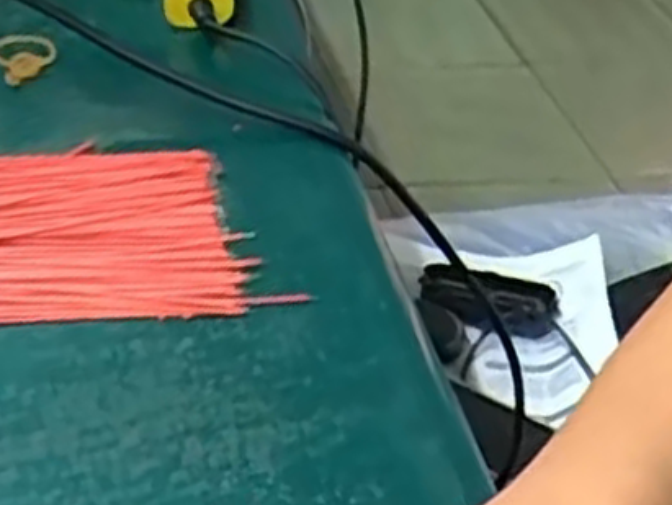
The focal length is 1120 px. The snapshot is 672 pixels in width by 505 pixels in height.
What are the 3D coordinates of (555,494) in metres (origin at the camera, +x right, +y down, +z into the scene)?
(0.054, 0.059, 0.272)

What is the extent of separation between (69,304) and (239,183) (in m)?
0.099

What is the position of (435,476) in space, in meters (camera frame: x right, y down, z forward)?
(0.030, 0.068, 0.338)

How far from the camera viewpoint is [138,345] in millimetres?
378

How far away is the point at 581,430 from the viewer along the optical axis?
315mm

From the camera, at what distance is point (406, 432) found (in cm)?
35.5

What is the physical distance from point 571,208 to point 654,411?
866 mm

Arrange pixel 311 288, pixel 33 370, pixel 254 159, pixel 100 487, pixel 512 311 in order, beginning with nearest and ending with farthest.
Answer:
pixel 100 487
pixel 33 370
pixel 311 288
pixel 254 159
pixel 512 311

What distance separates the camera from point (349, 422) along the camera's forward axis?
14.04 inches

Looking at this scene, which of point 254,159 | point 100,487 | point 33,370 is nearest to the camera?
point 100,487

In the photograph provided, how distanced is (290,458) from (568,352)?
2.063 ft

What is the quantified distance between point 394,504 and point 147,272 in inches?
5.25

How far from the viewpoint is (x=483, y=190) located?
207.0cm

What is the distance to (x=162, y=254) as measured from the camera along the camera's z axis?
0.415 m

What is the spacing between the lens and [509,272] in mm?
1023

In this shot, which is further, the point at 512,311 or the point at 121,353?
the point at 512,311

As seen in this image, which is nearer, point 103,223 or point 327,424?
point 327,424

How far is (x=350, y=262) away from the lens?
42.1 centimetres

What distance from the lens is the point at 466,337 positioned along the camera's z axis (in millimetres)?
937

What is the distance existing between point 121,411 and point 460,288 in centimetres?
68.3

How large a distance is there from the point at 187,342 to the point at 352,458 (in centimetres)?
7.6

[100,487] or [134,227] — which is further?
[134,227]

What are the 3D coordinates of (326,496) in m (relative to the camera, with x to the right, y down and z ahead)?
(-0.003, 0.073, 0.331)
